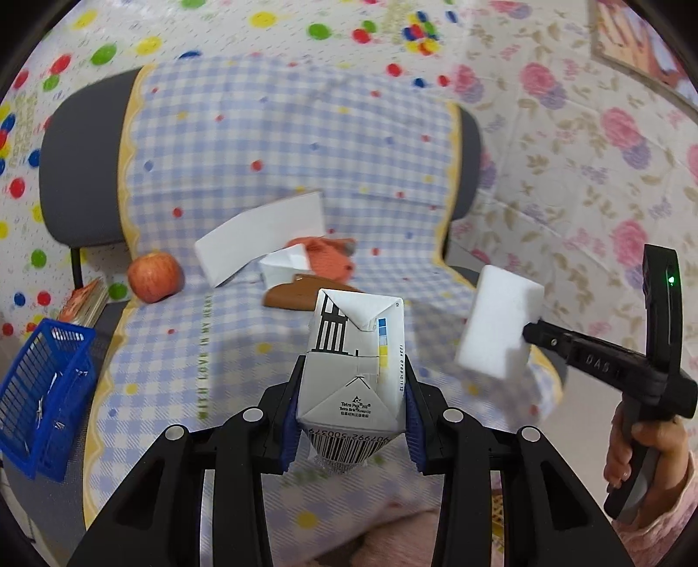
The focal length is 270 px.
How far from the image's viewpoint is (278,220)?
37.6cm

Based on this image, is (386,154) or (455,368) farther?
(386,154)

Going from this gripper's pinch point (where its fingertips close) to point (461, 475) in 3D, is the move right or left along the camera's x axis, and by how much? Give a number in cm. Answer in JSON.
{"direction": "right", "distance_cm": 2.7}

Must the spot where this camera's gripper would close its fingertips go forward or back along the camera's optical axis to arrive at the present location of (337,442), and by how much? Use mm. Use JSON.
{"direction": "back", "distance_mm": 37}

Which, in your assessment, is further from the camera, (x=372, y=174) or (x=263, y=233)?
(x=372, y=174)

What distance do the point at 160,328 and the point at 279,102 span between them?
1.112ft

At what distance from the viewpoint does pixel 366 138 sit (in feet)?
1.239

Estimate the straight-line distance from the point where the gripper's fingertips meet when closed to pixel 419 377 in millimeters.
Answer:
168

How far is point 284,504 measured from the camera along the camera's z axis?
0.483ft

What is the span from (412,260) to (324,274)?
0.739 feet

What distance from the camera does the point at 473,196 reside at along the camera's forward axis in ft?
1.676

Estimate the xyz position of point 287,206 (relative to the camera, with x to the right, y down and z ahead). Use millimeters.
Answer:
(-93, -132, 368)

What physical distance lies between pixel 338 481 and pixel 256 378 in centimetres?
12.1

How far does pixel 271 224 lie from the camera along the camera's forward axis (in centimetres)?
37.6

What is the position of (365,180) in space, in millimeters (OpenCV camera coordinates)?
(23, -189, 409)

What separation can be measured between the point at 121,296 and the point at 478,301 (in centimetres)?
65.8

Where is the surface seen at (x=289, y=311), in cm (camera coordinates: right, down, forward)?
(-7.7, 1.8, 32.8)

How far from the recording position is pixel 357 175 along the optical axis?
39.9 cm

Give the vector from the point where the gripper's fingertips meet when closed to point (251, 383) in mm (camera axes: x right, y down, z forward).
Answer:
(-93, 45, 98)

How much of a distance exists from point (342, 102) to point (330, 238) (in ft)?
0.748

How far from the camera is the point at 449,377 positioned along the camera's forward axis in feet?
0.919

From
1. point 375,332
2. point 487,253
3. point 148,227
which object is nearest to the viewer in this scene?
point 375,332

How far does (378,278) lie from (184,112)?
0.401m

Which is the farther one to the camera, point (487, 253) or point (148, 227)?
point (487, 253)

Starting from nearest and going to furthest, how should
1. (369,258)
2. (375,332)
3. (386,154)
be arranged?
(375,332), (386,154), (369,258)

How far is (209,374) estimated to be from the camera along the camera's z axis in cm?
22.9

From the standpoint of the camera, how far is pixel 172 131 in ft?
0.816
